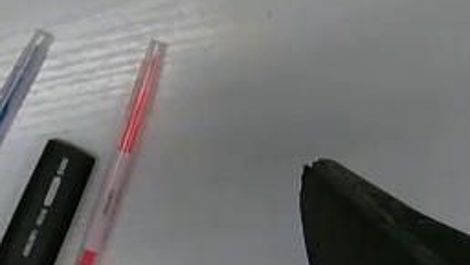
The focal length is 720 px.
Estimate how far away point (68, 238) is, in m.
0.341
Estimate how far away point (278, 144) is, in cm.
33.3
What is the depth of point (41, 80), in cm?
34.1
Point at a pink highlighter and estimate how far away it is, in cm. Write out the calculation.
Pixel: (26, 256)
Edge pixels: (3, 240), (53, 263)
Size in pixels = √((53 - 3)² + (263 - 240)²) = 55 px
Real size ≈ 2.5 cm
Depth = focal length × real size / size in pixels = 720 × 2.5 / 55 = 32.7 cm
